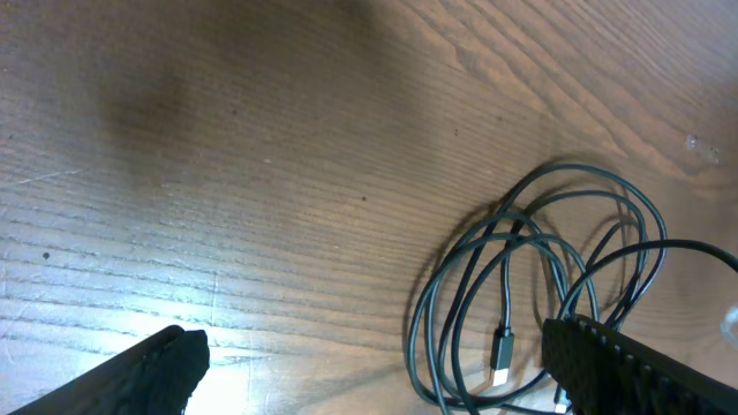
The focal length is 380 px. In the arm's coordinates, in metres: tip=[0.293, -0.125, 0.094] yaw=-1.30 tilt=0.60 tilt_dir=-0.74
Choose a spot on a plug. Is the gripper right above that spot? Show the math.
Plug: at (503, 344)
Where the gripper would land: (264, 247)
Error right in the picture: about 0.166 m
Error up in the picture: about -0.090 m
Picture right, in the arm's axes = (cos(yaw), sin(yaw)) = (cos(-1.30), sin(-1.30)) = (0.267, -0.964)
Picture up, in the arm's axes = (-sin(yaw), cos(yaw)) = (0.964, 0.267)
Move = error right * picture right + error up * picture up = 0.166 * (0.267, -0.964) + (-0.090) * (0.964, 0.267) = (-0.042, -0.184) m
Goal = tip + move = (0.293, -0.125) + (-0.042, -0.184) = (0.251, -0.309) m
Length of the move = sqrt((-0.042)^2 + (-0.184)^2) = 0.189 m
Lined up (within 0.02 m)? 0.189 >= 0.02, so no
